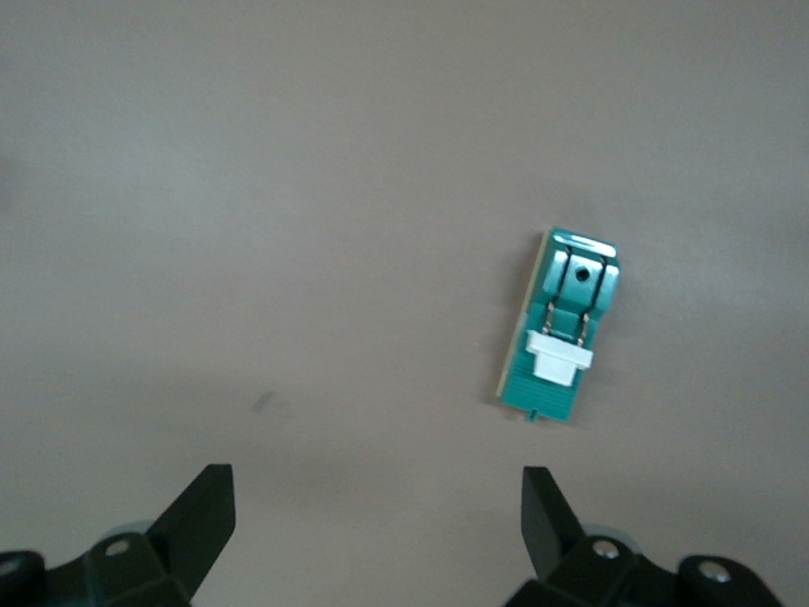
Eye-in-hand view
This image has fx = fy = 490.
Distance from the claw tips to the white lever at pixel (558, 361) is estimated at 16.6 cm.
